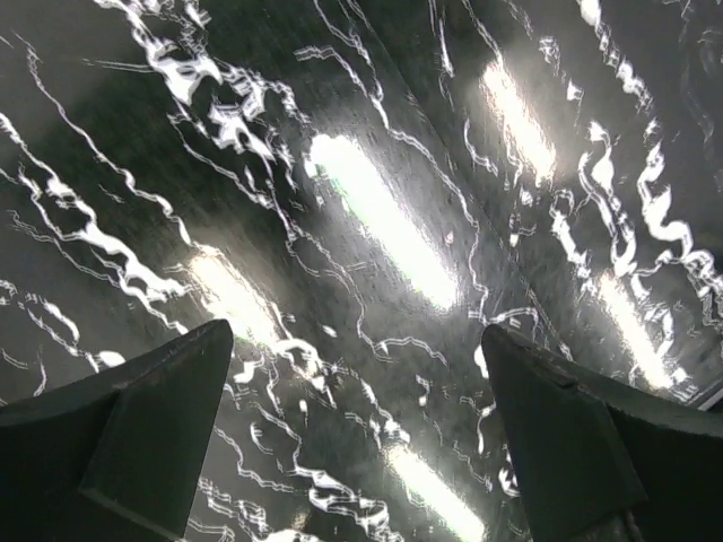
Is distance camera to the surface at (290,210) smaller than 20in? Yep.
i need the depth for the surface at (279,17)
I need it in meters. Close to 0.234m.
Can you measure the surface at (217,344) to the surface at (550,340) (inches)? It comes to 11.3in.
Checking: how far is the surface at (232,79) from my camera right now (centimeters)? Roughly 23.8cm from the viewpoint.
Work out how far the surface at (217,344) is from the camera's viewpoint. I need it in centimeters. I'd say 13.4cm.
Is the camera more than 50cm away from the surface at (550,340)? Nope.
